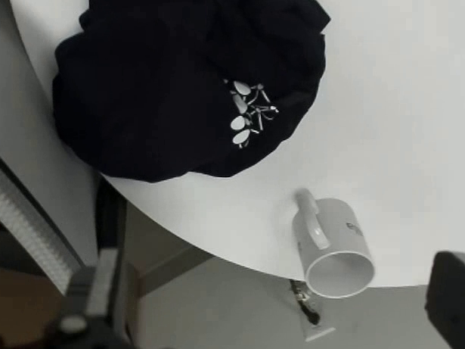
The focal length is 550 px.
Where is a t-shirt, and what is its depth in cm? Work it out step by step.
Location: (155, 77)
Endpoints: (56, 48), (324, 70)
Span in pixels = √((324 - 56)² + (70 - 48)²) = 269 px
Actual span ≈ 25.7 cm
Depth = focal length · actual span / span in pixels = 550 · 25.7 / 269 = 52.5 cm
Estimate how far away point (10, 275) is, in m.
1.421
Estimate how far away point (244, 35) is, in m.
0.505
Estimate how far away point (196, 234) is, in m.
0.748
